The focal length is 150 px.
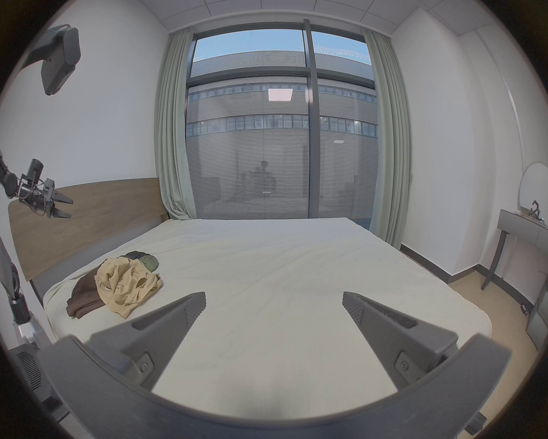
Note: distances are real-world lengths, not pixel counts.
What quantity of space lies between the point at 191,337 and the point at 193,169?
5.232ft

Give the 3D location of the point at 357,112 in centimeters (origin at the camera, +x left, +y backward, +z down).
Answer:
(-87.7, -125.5, -113.9)

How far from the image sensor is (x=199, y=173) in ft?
4.88

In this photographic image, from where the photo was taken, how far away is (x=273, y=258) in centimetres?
72.6

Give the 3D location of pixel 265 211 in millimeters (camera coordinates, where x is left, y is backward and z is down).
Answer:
(102, -1623, -85)

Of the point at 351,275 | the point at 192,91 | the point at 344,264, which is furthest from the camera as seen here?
the point at 192,91

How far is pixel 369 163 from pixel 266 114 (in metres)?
1.20

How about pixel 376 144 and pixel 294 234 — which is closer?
pixel 294 234

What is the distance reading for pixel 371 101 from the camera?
1205 millimetres

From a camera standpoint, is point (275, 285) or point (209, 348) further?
point (275, 285)

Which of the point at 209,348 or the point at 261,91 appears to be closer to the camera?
the point at 209,348

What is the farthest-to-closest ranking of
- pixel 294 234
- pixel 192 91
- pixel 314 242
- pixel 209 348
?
pixel 192 91 > pixel 294 234 > pixel 314 242 > pixel 209 348

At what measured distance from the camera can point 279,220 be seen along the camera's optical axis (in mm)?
1386

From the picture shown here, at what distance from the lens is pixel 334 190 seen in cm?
145.2

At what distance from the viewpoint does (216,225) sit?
1267 mm

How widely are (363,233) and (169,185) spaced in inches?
71.19

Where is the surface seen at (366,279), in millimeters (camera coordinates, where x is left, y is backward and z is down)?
(-366, -521, 242)

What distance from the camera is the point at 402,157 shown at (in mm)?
1178

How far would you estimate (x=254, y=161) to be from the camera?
1.48 m

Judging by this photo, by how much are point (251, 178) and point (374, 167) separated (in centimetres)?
133.7

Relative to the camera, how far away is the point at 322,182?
1.44m

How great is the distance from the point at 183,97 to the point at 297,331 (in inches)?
79.87

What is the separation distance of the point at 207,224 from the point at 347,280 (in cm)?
120.8
